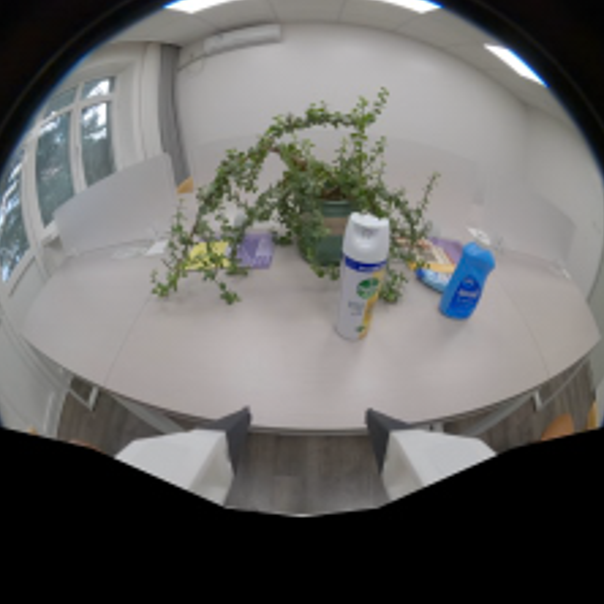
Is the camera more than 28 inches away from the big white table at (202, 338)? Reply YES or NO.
NO.
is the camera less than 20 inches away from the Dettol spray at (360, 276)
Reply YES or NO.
YES.
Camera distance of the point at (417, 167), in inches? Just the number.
21.7
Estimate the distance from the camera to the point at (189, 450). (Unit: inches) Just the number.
3.0
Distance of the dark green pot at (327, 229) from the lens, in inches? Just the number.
15.7
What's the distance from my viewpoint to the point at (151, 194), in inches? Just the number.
25.2
